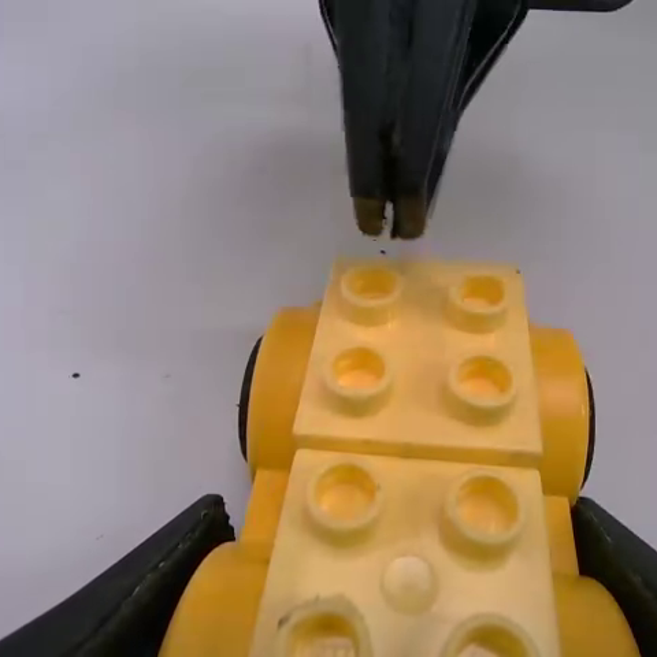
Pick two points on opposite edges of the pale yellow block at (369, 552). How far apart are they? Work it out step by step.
Physical size ≈ 3.1 cm
Opposite edges: (273, 552), (548, 552)
Apparent size = 548 - 273 = 275 px
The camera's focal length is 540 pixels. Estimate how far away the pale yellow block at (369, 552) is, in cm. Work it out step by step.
Depth = focal length × physical size / apparent size = 540 × 3.1 / 275 = 6.1 cm
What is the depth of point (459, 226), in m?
0.17
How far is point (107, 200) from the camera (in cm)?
16.9
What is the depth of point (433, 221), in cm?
16.6
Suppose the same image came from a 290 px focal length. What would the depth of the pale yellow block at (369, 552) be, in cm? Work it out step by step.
Depth = focal length × physical size / apparent size = 290 × 3.1 / 275 = 3.3 cm
